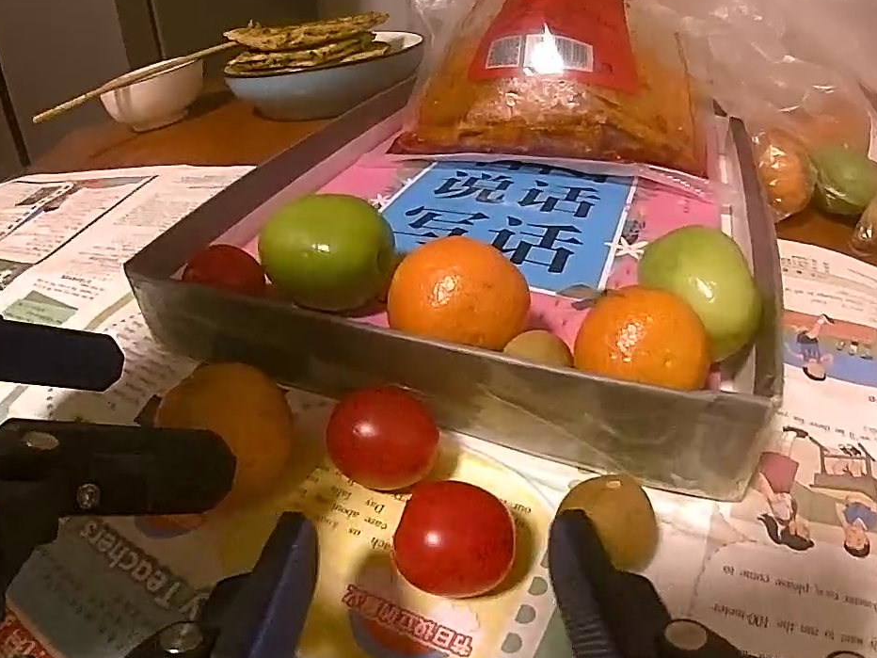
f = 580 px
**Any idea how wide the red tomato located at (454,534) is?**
28 mm

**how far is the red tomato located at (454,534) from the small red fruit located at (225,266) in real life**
129 mm

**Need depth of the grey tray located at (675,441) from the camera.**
139 mm

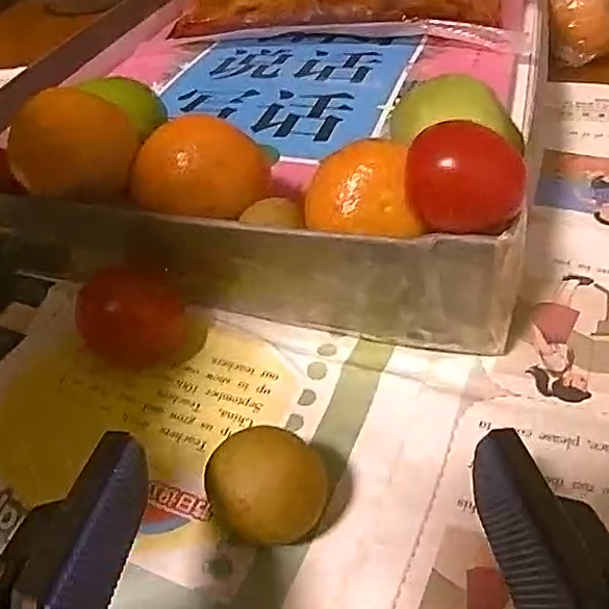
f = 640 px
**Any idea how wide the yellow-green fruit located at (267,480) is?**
26 mm

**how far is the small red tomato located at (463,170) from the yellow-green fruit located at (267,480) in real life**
78 mm

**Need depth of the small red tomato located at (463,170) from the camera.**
136 mm

